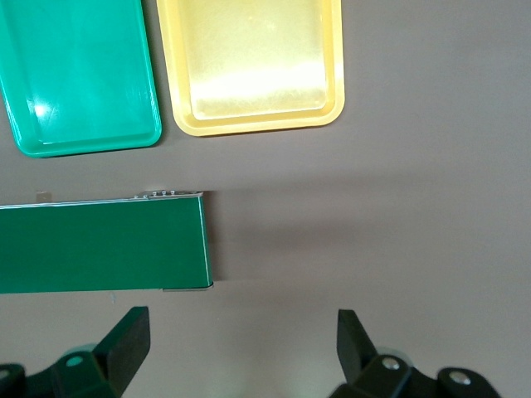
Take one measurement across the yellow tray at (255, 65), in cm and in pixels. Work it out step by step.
Physical size ≈ 26.6 cm
Opposite edges: (167, 68), (342, 61)
Size in pixels = √((342 − 167)² + (68 − 61)²) = 175 px
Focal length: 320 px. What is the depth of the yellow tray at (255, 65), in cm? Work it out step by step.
Distance from the camera = focal length × physical size ÷ size in pixels = 320 × 26.6 ÷ 175 = 48.6 cm
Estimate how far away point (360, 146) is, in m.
0.519
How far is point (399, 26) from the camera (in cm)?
47.6
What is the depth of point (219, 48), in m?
0.499
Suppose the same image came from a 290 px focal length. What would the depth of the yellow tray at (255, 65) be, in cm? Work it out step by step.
Distance from the camera = focal length × physical size ÷ size in pixels = 290 × 26.6 ÷ 175 = 44.1 cm
